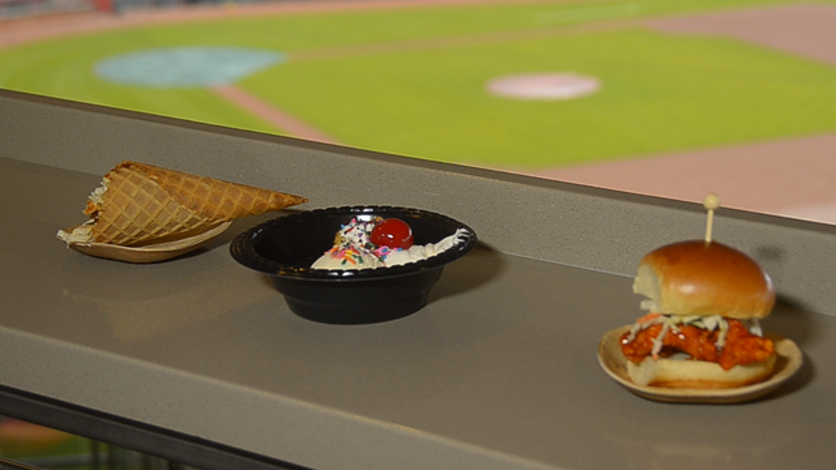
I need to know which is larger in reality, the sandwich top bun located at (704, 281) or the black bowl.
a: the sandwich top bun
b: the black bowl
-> b
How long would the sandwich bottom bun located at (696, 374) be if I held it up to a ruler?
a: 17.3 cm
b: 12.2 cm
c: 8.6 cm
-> c
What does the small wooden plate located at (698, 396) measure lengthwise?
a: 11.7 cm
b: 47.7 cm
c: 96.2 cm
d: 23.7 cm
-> a
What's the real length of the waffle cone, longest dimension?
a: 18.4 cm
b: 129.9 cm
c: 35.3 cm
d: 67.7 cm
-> a
